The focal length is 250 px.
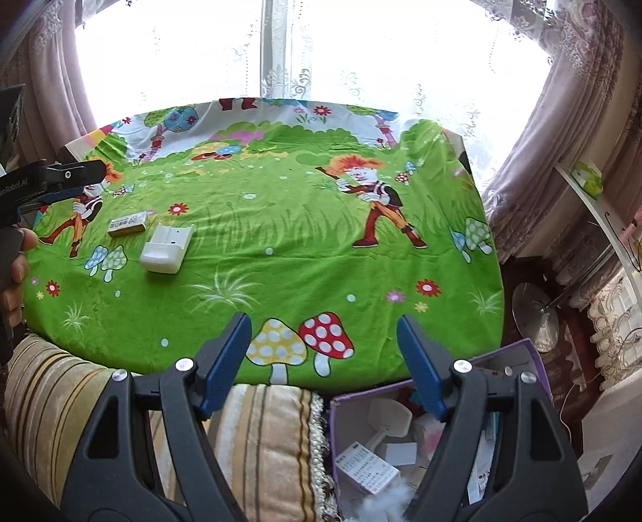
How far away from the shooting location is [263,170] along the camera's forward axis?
1.429 ft

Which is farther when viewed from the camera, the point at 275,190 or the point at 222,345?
the point at 275,190

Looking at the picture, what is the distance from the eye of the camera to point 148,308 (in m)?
0.243

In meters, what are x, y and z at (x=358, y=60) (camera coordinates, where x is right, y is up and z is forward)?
(0.091, 0.512, 0.524)

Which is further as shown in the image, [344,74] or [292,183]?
[344,74]

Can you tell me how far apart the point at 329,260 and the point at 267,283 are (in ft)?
0.275

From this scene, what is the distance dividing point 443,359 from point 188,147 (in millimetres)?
623

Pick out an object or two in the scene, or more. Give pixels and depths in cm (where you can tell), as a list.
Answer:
- striped cushion (257,449): 13.1 cm
- case (166,247): 27.5 cm
- shelf (593,209)
- purple box (401,446): 22.4 cm

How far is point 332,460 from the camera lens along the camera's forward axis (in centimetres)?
16.3

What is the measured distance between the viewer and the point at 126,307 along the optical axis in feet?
0.776

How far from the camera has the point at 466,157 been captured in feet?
1.168

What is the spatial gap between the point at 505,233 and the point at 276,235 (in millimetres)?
1002

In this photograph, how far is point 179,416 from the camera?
0.047 metres

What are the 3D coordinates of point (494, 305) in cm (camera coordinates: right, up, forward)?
(24.4, -8.1, 28.8)

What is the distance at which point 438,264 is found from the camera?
1.088 ft

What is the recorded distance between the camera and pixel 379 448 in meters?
0.232

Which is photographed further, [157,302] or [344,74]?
[344,74]

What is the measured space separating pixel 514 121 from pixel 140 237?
3.672 feet
